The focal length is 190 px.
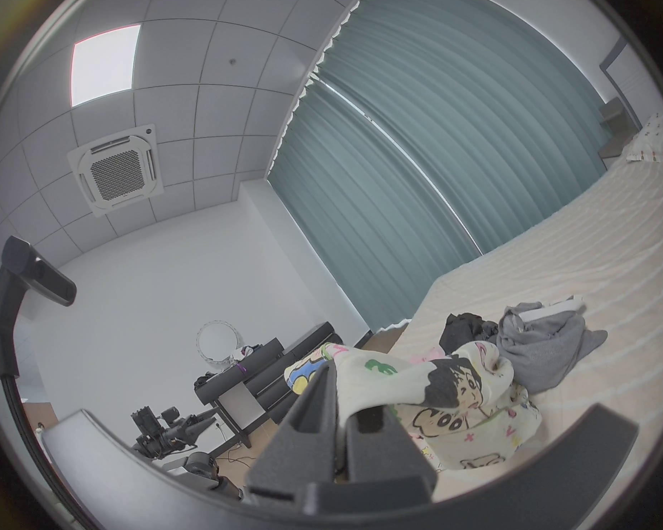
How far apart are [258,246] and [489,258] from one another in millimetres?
2681

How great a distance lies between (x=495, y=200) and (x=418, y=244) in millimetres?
749

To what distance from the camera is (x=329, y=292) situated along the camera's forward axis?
96.17 inches

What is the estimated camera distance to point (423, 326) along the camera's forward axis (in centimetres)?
82.7

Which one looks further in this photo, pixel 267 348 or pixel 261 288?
pixel 261 288

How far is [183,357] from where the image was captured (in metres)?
1.549

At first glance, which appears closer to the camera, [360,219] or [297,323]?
[360,219]

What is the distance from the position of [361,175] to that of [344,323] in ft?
5.785

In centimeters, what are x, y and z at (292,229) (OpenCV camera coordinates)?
(-55.9, -51.1, 260.7)

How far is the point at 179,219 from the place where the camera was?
216.9 centimetres

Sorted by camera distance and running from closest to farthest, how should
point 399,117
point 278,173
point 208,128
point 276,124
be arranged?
point 399,117
point 208,128
point 276,124
point 278,173

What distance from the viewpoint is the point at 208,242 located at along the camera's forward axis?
227.4 cm

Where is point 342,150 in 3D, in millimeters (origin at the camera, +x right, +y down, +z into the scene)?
(105, -1181, 1727)

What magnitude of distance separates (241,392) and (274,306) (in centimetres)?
111.9

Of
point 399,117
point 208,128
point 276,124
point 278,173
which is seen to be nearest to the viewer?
point 399,117

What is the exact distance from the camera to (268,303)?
233.5 cm

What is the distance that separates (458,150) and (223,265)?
278.9 centimetres

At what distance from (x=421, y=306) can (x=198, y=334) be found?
7.335ft

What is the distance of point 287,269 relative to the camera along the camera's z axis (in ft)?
8.015

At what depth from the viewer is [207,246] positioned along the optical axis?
224.1cm

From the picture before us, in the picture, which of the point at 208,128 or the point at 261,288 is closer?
the point at 208,128

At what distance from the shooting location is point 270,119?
1.875 meters

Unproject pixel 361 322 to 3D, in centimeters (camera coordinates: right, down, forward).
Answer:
(41.0, 78.4, 246.4)
